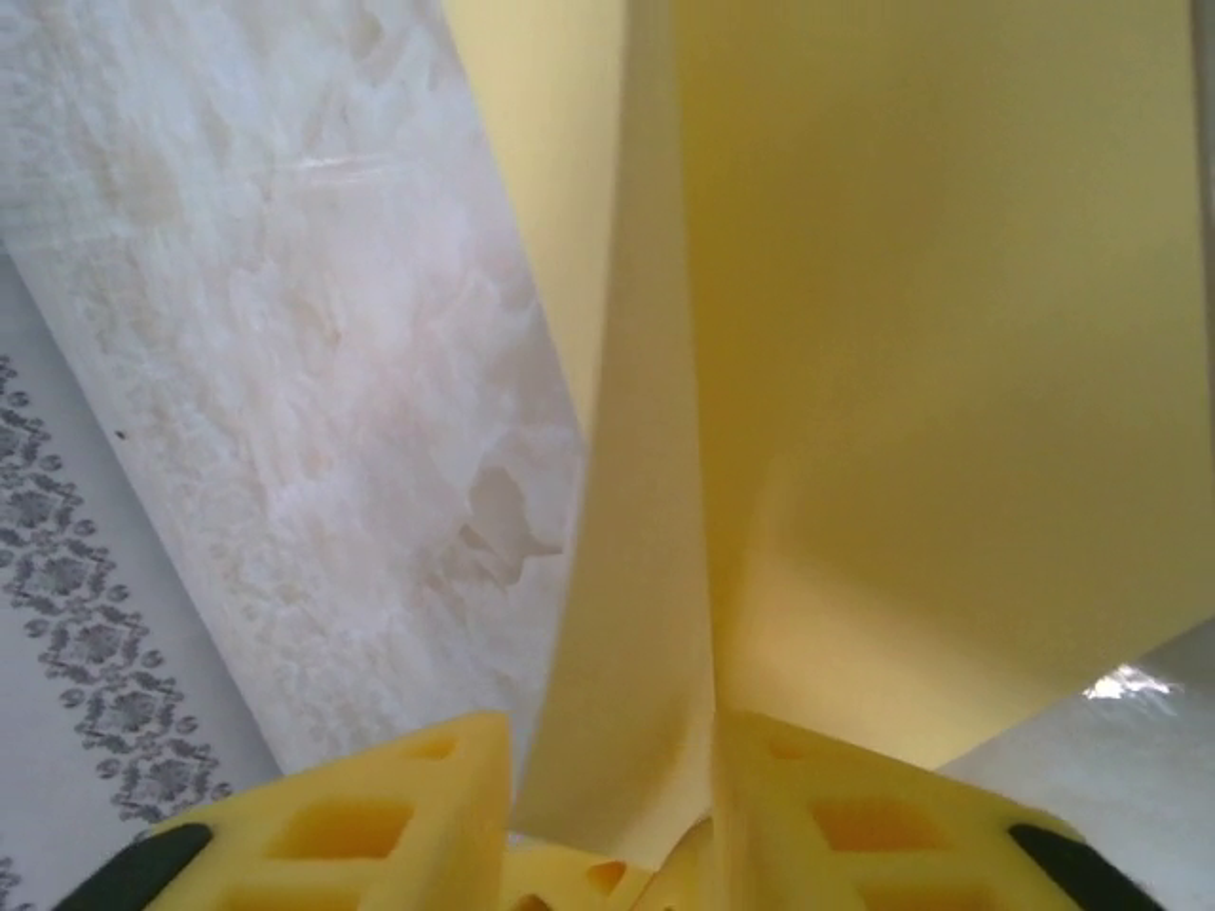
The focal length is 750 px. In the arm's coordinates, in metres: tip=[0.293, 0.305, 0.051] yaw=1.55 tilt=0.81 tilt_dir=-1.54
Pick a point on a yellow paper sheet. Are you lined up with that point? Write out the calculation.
Yellow paper sheet: at (942, 266)
Spot straight below the gripper: (790, 607)
Gap right in the image ≈ 0.012 m
Gap up in the image ≈ 0.055 m
Image right, in the arm's axes = (cos(yaw), sin(yaw)) = (cos(1.55), sin(1.55)) = (0.021, 1.000)
Image up, in the arm's axes = (-sin(yaw), cos(yaw)) = (-1.000, 0.021)
Move = gap right * image right + gap up * image up = 0.012 * (0.021, 1.000) + 0.055 * (-1.000, 0.021) = (-0.055, 0.013) m
New position = tip + move = (0.293, 0.305) + (-0.055, 0.013) = (0.238, 0.318) m
Distance to move = sqrt((-0.055)^2 + 0.013^2) = 0.057 m
Lined up (within 0.02 m)? 0.057 >= 0.02, so no
